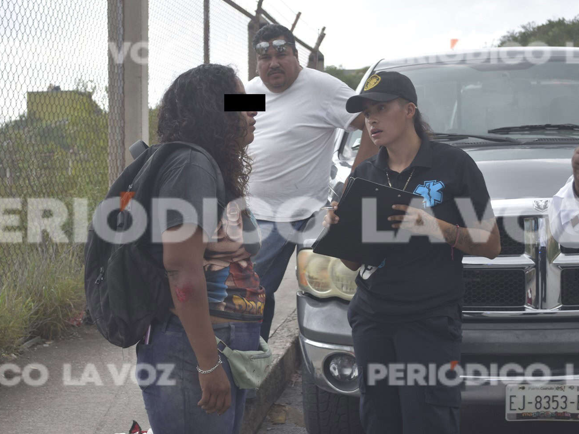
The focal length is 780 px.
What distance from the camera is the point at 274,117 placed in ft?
14.3

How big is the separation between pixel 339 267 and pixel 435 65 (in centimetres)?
180

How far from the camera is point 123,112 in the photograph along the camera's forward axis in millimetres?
6079

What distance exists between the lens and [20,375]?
444cm

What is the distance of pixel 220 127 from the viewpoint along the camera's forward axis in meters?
2.20

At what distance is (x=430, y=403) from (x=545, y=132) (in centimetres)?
206

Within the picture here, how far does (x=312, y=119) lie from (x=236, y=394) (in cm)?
232

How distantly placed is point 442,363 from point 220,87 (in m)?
1.29

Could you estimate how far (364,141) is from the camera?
4238 millimetres

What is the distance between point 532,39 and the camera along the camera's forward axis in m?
31.4

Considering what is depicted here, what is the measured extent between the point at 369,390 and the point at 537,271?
97cm

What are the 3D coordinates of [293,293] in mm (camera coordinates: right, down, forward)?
(31, 682, 6988)

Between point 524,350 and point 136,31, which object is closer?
point 524,350

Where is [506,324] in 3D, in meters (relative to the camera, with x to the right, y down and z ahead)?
(0.92, 0.46, 3.34)

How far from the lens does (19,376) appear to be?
442 cm

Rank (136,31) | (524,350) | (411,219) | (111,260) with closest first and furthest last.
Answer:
(111,260) → (411,219) → (524,350) → (136,31)

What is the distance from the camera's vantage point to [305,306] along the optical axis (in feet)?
11.8

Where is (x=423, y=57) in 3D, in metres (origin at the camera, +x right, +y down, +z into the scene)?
(0.82, -0.98, 4.82)

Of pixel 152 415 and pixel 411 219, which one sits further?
pixel 411 219

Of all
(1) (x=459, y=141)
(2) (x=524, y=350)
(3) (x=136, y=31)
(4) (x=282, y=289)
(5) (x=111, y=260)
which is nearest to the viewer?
(5) (x=111, y=260)

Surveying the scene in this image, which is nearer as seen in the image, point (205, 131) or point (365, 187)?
point (205, 131)

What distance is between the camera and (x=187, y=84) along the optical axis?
2.22 metres

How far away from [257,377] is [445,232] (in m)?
0.94
